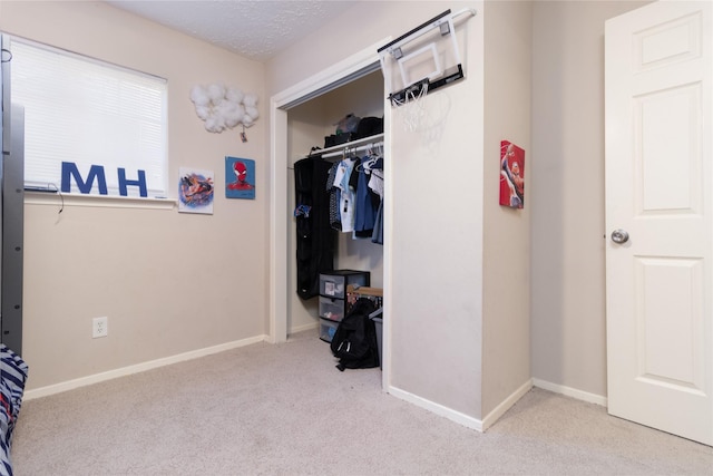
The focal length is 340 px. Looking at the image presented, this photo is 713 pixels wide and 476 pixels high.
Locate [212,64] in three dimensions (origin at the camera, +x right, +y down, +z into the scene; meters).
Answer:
(-1.06, -1.28, 2.52)

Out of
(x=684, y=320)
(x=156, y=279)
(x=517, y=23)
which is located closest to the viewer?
(x=684, y=320)

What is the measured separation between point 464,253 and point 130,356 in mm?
2140

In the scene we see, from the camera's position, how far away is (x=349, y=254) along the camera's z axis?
3.22 meters

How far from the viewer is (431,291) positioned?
1.72 meters

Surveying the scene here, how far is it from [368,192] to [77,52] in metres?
1.94

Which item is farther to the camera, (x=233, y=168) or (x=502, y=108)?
(x=233, y=168)

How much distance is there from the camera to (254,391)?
75.4 inches

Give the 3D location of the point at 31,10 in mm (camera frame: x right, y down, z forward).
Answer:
(-1747, -1222, 1840)

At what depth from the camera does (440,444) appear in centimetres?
144

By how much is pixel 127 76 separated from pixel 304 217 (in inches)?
60.8

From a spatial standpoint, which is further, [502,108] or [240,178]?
[240,178]

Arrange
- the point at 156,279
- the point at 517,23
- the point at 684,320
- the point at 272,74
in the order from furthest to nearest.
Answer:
the point at 272,74
the point at 156,279
the point at 517,23
the point at 684,320

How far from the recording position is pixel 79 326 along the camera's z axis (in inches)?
78.7

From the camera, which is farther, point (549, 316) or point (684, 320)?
point (549, 316)

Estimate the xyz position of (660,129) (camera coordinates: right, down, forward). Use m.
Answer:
(1.35, -0.48, 1.53)

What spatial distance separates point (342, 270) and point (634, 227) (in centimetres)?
211

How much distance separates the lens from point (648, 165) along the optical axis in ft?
5.11

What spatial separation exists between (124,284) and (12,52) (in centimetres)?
137

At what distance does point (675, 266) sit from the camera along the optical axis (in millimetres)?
1489

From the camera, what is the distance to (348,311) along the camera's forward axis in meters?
2.70

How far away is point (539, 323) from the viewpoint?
1.97m

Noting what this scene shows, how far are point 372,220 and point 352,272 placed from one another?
577mm
